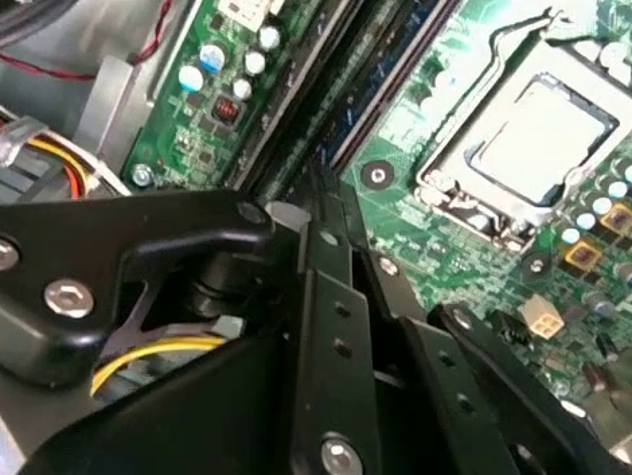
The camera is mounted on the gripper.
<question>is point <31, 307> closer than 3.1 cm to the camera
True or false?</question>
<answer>False</answer>
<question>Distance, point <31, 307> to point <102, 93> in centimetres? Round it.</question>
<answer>Around 13 cm</answer>
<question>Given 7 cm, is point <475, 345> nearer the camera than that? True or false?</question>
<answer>False</answer>
